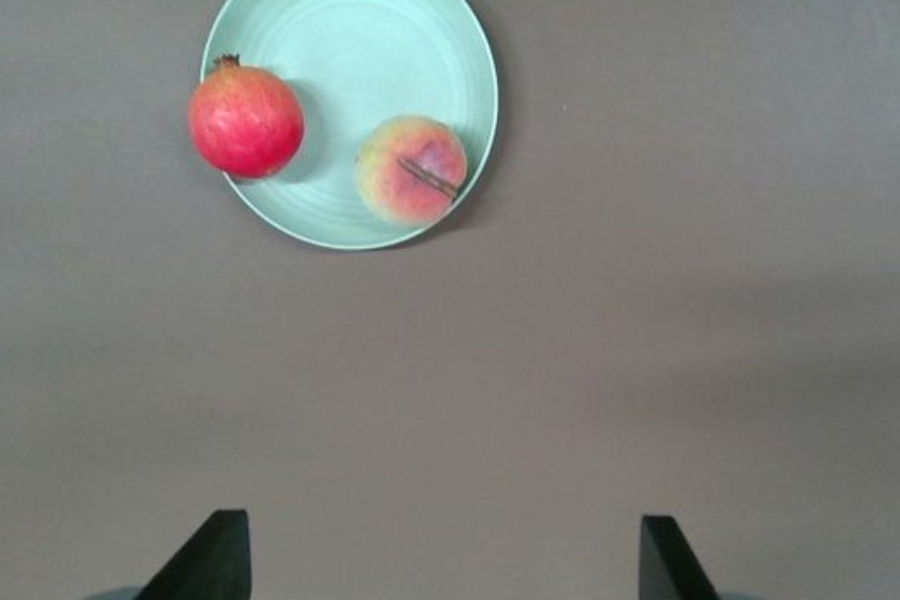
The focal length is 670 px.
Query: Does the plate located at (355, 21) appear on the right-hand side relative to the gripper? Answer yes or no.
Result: No.
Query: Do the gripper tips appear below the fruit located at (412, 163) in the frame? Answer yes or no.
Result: Yes.
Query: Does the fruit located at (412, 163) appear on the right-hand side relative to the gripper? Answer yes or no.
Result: No.
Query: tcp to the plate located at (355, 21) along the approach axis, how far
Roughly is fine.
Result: 375 mm.
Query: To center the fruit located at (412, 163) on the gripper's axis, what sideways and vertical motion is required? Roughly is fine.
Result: 45 mm to the left, 110 mm up.
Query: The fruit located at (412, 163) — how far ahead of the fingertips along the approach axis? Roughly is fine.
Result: 326 mm.
